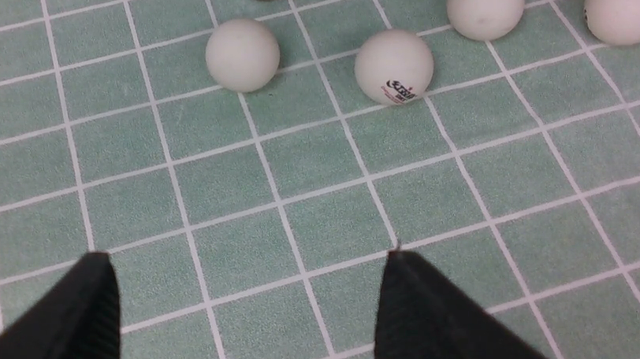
In camera coordinates, the round white table tennis ball seen at (395, 63) has a depth of 35.9 cm.
Width-wise, the round white table tennis ball seen at (395, 63) comes in at 4.0 cm.
